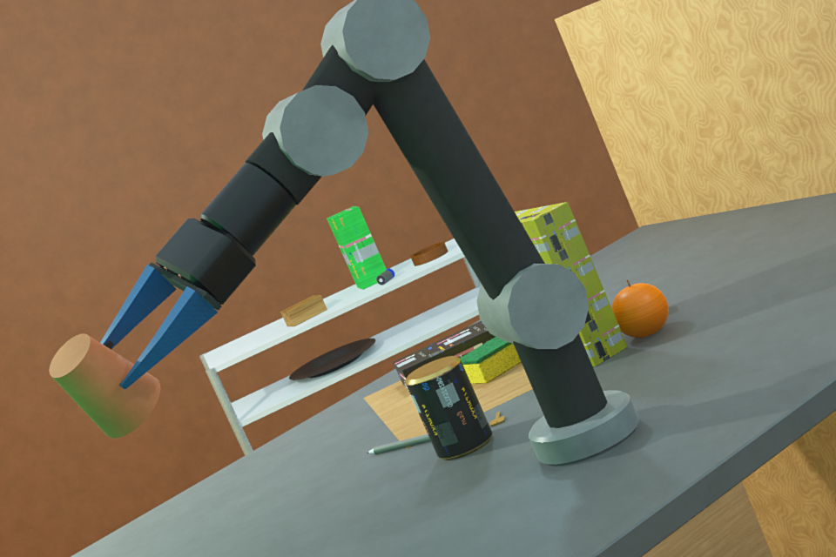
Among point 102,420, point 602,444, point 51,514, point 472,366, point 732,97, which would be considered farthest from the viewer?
point 51,514

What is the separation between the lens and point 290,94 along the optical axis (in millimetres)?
4831

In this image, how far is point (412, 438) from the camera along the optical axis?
1786 mm

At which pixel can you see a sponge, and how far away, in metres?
(489,360), 1.940 metres

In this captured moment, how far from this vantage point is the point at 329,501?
1.704 meters

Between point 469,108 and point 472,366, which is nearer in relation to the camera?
point 472,366

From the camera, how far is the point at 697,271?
2.058 meters

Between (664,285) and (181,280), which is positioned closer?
(181,280)

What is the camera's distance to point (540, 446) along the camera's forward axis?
1479 millimetres

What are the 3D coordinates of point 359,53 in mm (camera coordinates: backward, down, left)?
(-1369, -227, 59)

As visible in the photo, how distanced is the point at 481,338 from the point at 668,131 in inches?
23.64

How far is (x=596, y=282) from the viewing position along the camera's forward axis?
179.4 centimetres

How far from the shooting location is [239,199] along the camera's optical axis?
1.372 meters

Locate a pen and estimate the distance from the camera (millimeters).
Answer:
[400, 445], 1793 millimeters

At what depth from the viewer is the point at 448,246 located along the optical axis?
134.49 inches

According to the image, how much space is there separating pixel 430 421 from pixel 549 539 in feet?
1.263

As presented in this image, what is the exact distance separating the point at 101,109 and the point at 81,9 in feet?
1.136

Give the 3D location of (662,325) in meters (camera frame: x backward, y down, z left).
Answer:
(-1.808, 0.062, -0.325)

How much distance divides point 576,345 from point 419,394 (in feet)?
0.824
